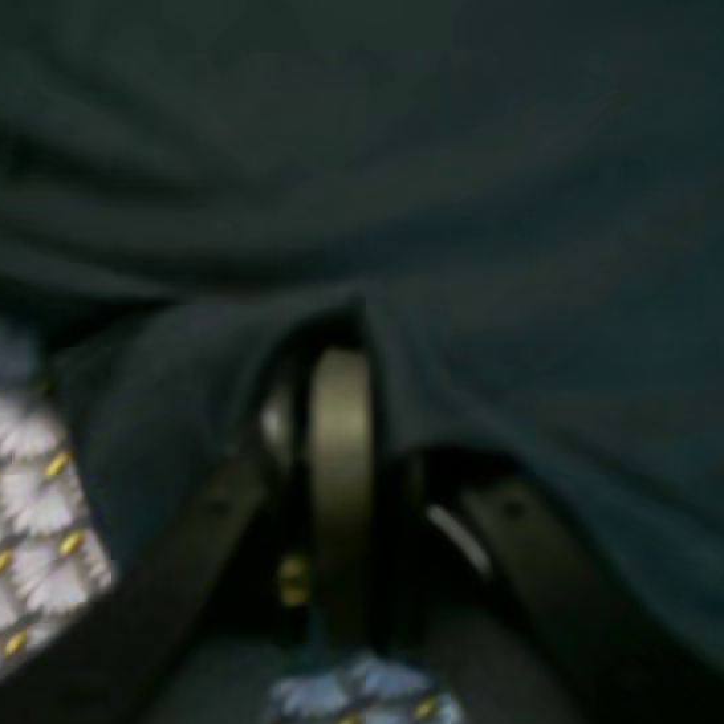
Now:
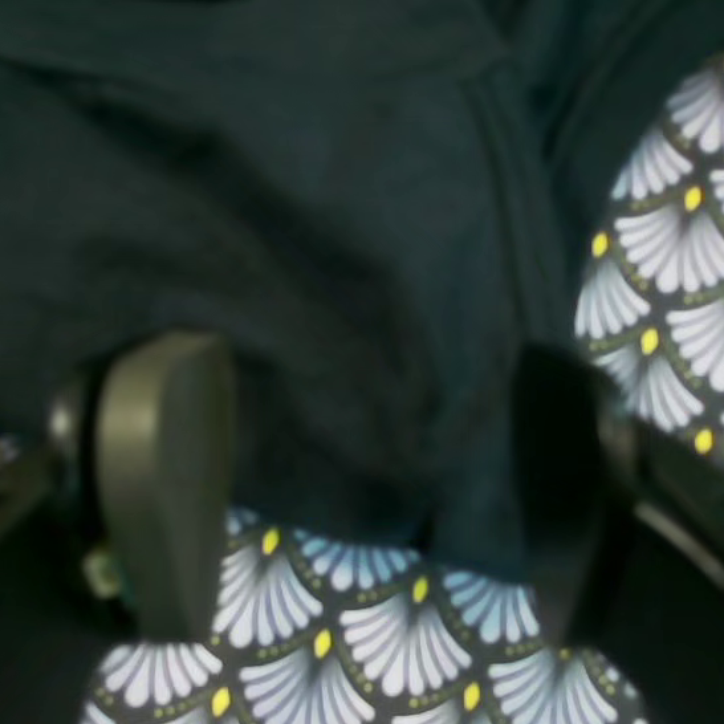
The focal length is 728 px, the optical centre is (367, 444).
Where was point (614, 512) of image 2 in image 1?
on the gripper
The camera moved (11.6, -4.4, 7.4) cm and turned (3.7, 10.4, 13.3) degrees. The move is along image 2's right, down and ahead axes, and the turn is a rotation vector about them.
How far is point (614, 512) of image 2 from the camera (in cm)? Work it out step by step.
In image 1: it moves with the camera, so can't triangulate
Estimated depth: about 8.2 cm
